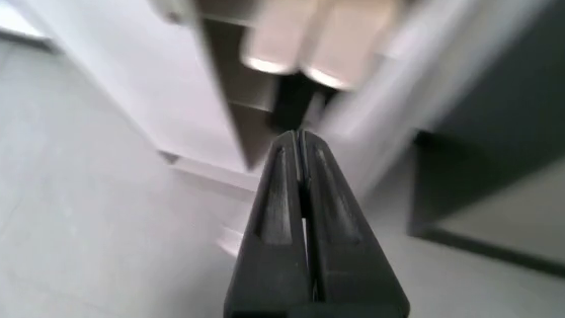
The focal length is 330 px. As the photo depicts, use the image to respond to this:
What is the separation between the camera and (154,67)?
0.51m

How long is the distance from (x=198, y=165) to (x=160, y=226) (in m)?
0.22

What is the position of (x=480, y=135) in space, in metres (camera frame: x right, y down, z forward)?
(0.393, -0.048, 0.672)

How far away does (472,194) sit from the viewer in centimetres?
62.8

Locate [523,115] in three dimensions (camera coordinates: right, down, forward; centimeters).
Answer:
(38.4, -6.9, 53.8)

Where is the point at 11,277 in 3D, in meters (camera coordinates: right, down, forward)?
(-0.825, 0.363, 0.990)

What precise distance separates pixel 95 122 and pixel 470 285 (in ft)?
4.18

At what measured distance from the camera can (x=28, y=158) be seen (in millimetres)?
1104

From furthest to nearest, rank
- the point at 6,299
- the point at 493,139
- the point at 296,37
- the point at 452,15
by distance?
the point at 6,299
the point at 493,139
the point at 296,37
the point at 452,15

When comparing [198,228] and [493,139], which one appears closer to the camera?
[493,139]

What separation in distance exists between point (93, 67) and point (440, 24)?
1.758 feet

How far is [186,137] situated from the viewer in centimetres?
75.8

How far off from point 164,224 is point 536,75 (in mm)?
962

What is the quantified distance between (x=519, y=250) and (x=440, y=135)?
0.33 meters

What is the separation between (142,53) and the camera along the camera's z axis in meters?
0.48

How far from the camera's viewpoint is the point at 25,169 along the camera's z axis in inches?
43.07

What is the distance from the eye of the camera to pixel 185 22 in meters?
0.40

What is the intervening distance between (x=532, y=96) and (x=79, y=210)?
1.19 metres

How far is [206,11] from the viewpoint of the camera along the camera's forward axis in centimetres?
46.3

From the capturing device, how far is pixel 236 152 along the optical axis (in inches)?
29.81

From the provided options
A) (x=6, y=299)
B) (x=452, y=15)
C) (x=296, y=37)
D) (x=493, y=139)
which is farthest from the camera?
(x=6, y=299)
